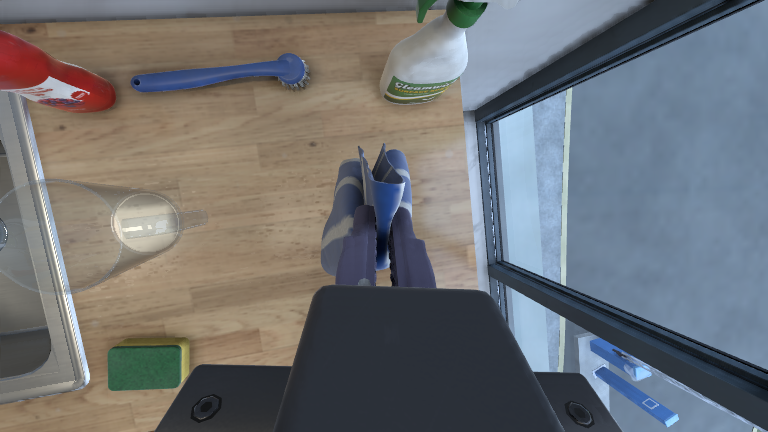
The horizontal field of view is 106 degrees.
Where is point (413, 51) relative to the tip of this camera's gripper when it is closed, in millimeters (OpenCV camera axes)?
(35, -193, 169)

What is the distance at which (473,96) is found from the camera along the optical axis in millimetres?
1029

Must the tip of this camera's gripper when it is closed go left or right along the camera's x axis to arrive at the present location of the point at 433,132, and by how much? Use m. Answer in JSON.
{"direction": "right", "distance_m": 0.085}

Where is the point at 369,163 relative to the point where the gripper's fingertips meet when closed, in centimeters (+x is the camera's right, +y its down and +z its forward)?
(-2.3, -8.9, 31.3)

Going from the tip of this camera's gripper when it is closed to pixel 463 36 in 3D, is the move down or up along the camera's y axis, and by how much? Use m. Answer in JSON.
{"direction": "up", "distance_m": 0.195}

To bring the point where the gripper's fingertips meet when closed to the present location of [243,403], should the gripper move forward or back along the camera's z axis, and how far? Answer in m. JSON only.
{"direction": "back", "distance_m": 0.117}

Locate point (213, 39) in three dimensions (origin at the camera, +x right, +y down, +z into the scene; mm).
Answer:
(-254, -263, 433)

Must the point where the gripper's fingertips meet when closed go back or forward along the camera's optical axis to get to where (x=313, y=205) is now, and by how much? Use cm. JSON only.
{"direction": "forward", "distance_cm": 30.5}

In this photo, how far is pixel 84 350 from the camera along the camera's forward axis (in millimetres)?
441

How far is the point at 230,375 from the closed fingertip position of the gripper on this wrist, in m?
0.119

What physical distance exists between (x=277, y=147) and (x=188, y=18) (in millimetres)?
219

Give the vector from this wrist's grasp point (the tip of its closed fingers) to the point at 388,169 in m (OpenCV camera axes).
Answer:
(0.004, -0.032, 0.021)

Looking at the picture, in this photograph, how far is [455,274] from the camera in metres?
0.521

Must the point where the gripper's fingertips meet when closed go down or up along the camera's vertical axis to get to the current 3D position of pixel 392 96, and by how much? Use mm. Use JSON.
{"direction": "up", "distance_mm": 184}

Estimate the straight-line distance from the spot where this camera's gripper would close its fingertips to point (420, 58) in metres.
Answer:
0.255

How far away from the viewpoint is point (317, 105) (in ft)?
1.517

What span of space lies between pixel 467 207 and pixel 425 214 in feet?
0.254

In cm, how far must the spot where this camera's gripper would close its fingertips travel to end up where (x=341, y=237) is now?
7.8

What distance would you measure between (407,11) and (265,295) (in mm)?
515

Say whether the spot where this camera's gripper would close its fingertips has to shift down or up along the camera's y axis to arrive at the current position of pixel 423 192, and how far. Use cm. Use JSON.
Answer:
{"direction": "up", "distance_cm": 4.2}
